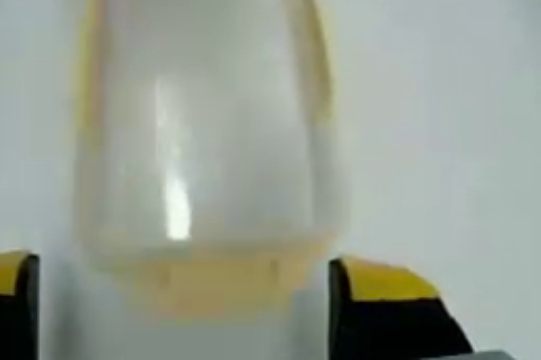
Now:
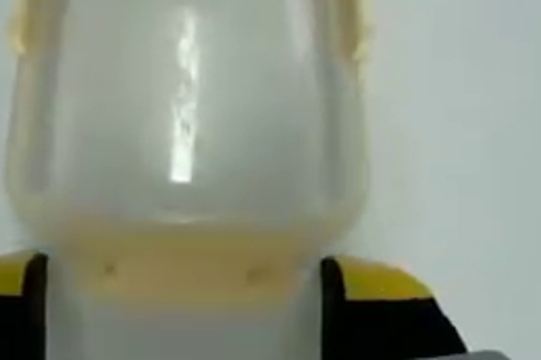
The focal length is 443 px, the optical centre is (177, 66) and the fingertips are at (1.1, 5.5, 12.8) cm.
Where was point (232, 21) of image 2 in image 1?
[230, 84]
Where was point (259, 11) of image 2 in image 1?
[250, 75]
